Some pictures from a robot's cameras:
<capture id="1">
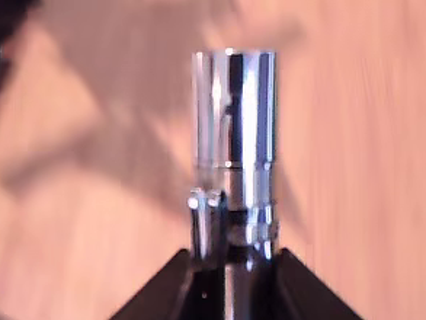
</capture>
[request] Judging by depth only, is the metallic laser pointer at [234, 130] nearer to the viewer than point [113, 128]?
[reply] Yes
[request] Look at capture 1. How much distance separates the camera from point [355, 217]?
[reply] 13.6 inches
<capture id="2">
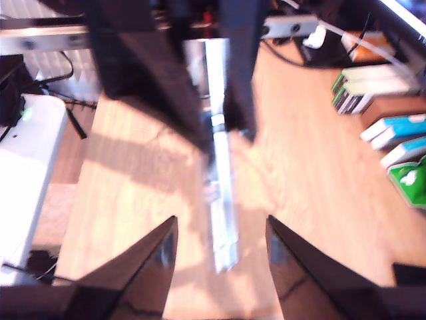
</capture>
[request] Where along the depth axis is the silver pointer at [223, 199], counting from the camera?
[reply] 4.9 inches
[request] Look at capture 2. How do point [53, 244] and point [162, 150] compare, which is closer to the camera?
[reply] Point [162, 150]
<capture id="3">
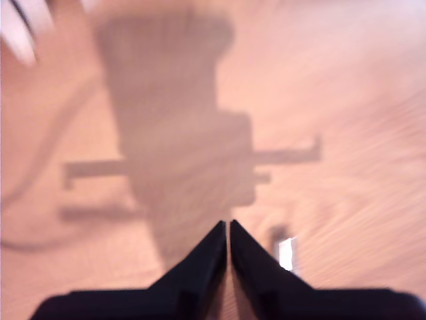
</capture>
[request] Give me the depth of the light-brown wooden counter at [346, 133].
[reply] 9.3 inches
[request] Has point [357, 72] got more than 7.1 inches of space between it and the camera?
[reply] Yes
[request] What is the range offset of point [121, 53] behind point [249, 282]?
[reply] 5.4 inches
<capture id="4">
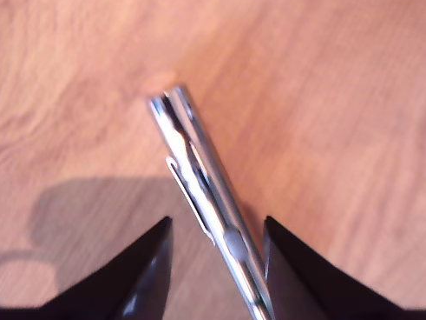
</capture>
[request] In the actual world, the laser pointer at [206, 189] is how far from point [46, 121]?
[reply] 2.6 inches
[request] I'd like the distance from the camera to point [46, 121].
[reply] 5.9 inches
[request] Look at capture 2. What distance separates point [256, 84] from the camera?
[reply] 23.1 inches
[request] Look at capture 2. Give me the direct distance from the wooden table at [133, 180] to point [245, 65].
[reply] 13.4 inches
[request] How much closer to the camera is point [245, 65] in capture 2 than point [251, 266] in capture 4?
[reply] 1.2 inches
